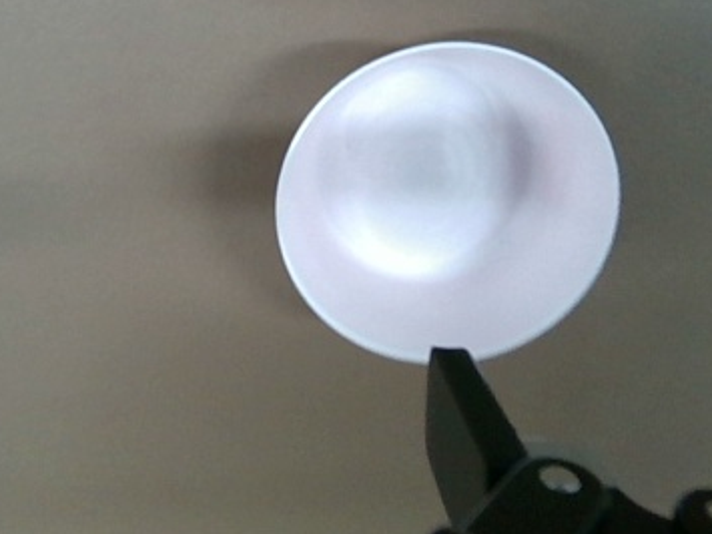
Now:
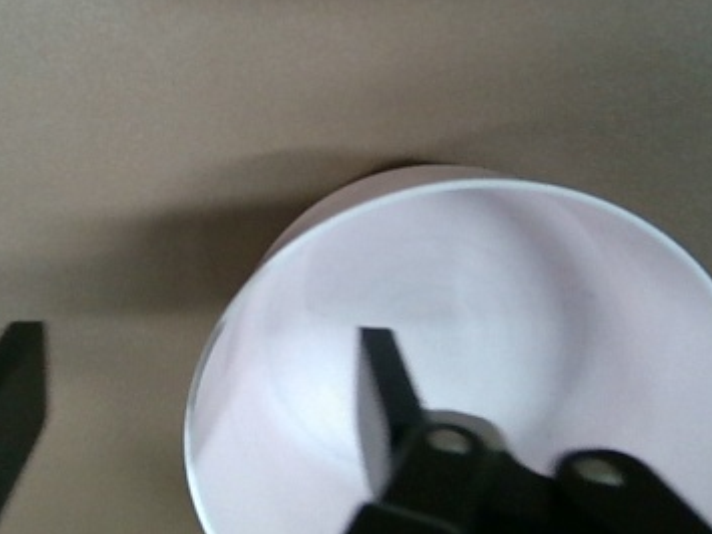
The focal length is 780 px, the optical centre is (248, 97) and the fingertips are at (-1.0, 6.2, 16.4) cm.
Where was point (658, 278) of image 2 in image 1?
[565, 118]
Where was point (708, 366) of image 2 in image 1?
[595, 172]
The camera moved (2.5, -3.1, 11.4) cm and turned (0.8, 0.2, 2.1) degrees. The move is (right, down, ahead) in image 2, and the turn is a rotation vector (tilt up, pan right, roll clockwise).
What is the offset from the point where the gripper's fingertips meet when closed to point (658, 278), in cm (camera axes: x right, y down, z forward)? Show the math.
Same point in image 1: (565, 118)
Lens distortion: small
Without the rotation = (565, 118) rotated by (-0.8, -0.2, -2.1) degrees = (563, 117)
Shift in y = 117 - 278 = -161 px
Pixels from centre = 117 - 97 = 20 px
Depth = (focal length · move down - pixels from centre · move ahead) / shift = (780 · (-3.1) - 20 · 11.4) / (-161) = (-2418 - 228) / (-161) = -2646 / (-161) = 16.4 cm
Right of the camera = (x - centre x) · depth / focal length = (658 - 248) · 16.4 / 780 = 8.6 cm
Down from the camera = (y - centre y) · depth / focal length = (278 - 97) · 16.4 / 780 = 3.8 cm
From the fingertips = (right, down, depth) - fingertips = (8.6, 3.8, 16.4) - (-1.0, 6.2, 16.4) = (9.6, -2.4, 0.0) cm
If I closed now, would that point be between the fingertips? no
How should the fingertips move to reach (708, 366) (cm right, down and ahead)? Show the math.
Same point in image 1: (595, 172)
Lens distortion: small
Without the rotation = (595, 172) rotated by (-0.8, -0.2, -2.1) degrees = (595, 170)
Shift in y = 170 - 366 = -196 px
Pixels from centre = 170 - 97 = 73 px
Depth = (focal length · move down - pixels from centre · move ahead) / shift = (780 · (-3.1) - 73 · 11.4) / (-196) = (-2418 - 832.2) / (-196) = -3250.2 / (-196) = 16.6 cm
Right of the camera = (x - centre x) · depth / focal length = (708 - 248) · 16.6 / 780 = 9.8 cm
Down from the camera = (y - centre y) · depth / focal length = (366 - 97) · 16.6 / 780 = 5.7 cm
From the fingertips = (right, down, depth) - fingertips = (9.8, 5.7, 16.6) - (-1.0, 6.2, 16.4) = (10.8, -0.5, 0.2) cm
If I closed now, would that point be between the fingertips? no
